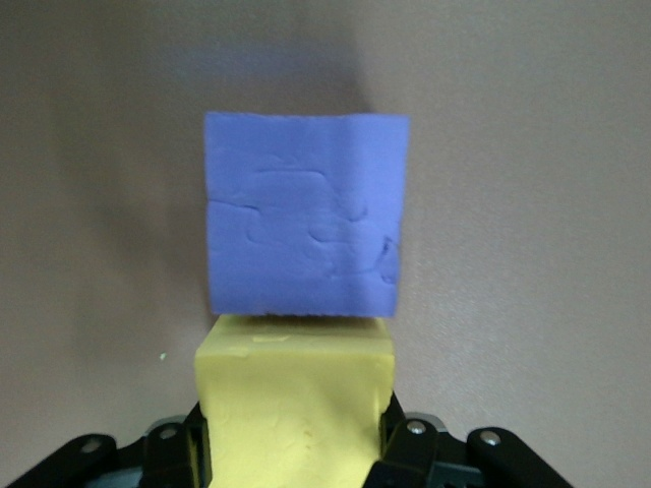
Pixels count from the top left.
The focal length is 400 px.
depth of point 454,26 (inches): 6.3
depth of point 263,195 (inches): 4.7
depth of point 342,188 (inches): 4.6
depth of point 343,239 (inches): 4.8
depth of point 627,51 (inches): 6.2
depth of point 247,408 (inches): 4.7
